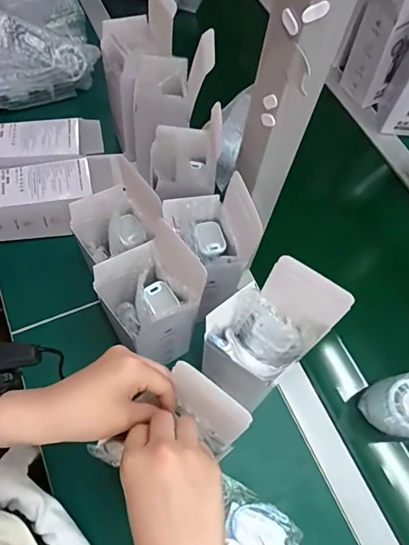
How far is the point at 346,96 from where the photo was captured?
2.632ft

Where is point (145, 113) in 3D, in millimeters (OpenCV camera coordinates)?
(-80, -214, 577)

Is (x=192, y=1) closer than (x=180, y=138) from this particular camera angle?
No

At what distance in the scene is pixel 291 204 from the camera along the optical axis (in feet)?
3.43

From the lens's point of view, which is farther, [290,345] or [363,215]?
[363,215]

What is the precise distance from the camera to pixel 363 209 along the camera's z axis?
38.95 inches

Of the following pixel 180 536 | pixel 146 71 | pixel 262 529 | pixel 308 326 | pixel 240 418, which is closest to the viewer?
pixel 180 536

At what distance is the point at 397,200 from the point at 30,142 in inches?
28.92

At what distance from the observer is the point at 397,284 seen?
979 millimetres

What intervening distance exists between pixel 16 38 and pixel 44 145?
0.663ft

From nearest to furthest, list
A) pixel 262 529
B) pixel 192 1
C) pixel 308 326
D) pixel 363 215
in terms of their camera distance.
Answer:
1. pixel 308 326
2. pixel 262 529
3. pixel 192 1
4. pixel 363 215

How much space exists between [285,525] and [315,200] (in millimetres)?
711

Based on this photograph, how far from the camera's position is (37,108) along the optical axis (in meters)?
0.74

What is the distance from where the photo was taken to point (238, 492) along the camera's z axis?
50.8cm

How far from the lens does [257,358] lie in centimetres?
44.7

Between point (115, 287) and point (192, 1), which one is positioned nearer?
point (115, 287)

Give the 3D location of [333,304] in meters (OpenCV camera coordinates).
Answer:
(0.108, 0.027, 0.379)

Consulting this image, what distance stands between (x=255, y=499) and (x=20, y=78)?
0.70 metres

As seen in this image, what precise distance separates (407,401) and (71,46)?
2.322ft

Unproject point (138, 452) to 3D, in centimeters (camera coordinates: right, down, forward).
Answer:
(-4.4, 11.9, 28.9)

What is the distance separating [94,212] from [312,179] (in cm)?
66.8

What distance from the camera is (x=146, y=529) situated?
0.26 metres

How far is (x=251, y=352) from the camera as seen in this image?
1.472 ft
